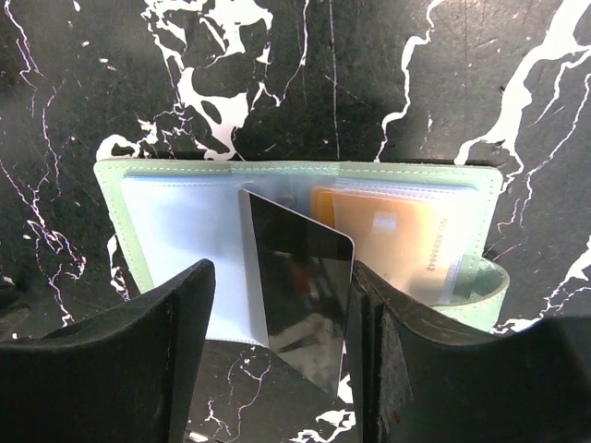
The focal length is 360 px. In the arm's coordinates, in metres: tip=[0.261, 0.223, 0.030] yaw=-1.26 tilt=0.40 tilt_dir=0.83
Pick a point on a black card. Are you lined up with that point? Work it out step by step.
Black card: at (305, 257)
Spot straight below the gripper: (277, 264)
Error right in the image ≈ 0.012 m
Error up in the image ≈ 0.009 m
Image right, in the arm's axes = (cos(yaw), sin(yaw)) = (cos(-1.26), sin(-1.26)) = (0.306, -0.952)
Image up, in the arm's axes = (-sin(yaw), cos(yaw)) = (0.952, 0.306)
Move = error right · image right + error up · image up = 0.012 · (0.306, -0.952) + 0.009 · (0.952, 0.306) = (0.012, -0.009) m
Goal = tip + move = (0.261, 0.223) + (0.012, -0.009) = (0.273, 0.214) m
Distance to move = √(0.012² + (-0.009)²) = 0.015 m
Lined up (within 0.02 m)? 0.015 < 0.02, so yes
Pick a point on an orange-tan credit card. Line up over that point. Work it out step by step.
Orange-tan credit card: at (399, 234)
Spot straight below the gripper: (277, 264)
Error right in the image ≈ 0.047 m
Error up in the image ≈ 0.018 m
Image right, in the arm's axes = (cos(yaw), sin(yaw)) = (cos(-1.26), sin(-1.26)) = (0.306, -0.952)
Image up, in the arm's axes = (-sin(yaw), cos(yaw)) = (0.952, 0.306)
Move = error right · image right + error up · image up = 0.047 · (0.306, -0.952) + 0.018 · (0.952, 0.306) = (0.032, -0.039) m
Goal = tip + move = (0.261, 0.223) + (0.032, -0.039) = (0.293, 0.184) m
Distance to move = √(0.032² + (-0.039)²) = 0.050 m
Lined up already (within 0.02 m)? 0.050 ≥ 0.02, so no
